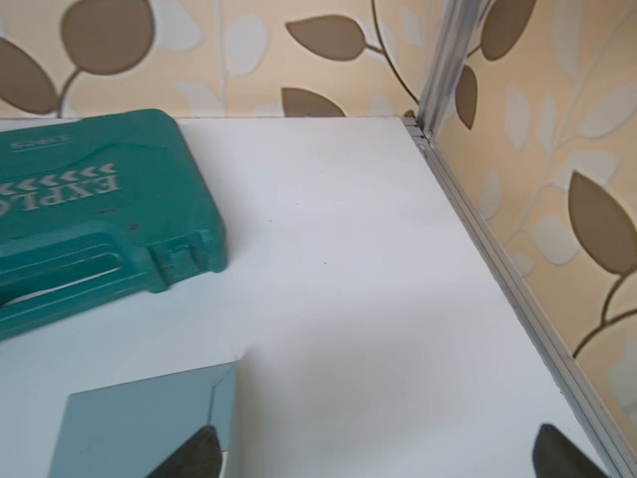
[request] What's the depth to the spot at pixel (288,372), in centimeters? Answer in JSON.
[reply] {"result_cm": 28.5}
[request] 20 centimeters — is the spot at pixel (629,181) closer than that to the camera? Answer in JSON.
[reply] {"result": false}
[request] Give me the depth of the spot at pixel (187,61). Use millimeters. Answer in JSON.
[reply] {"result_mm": 483}
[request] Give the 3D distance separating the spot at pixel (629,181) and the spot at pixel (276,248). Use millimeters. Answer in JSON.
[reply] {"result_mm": 329}
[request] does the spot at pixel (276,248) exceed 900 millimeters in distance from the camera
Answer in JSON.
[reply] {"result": false}
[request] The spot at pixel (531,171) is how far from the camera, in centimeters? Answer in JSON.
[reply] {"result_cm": 33.9}
